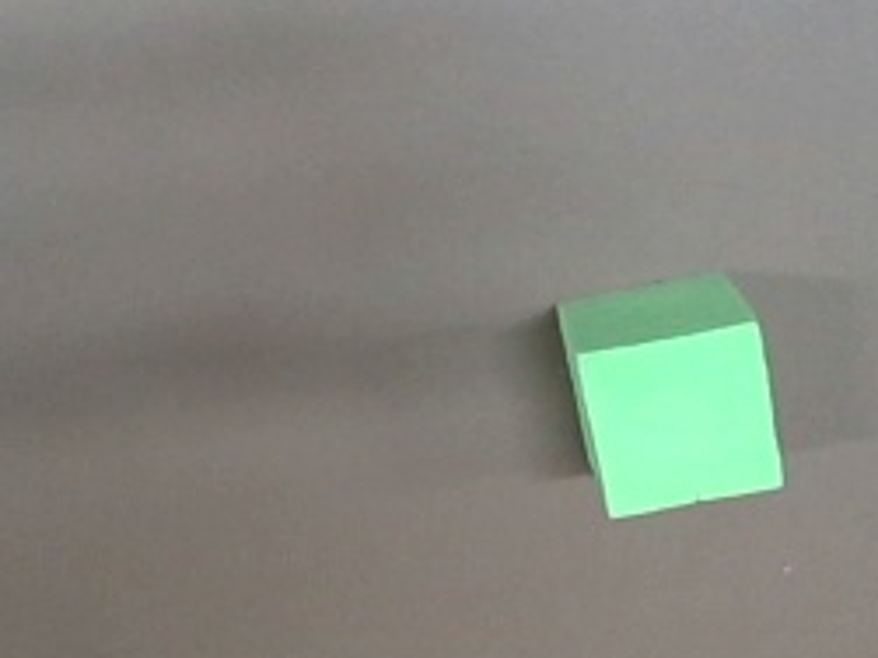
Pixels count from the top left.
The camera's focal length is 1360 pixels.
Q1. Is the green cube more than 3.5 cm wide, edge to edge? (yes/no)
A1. yes

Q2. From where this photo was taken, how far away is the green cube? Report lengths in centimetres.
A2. 43.4

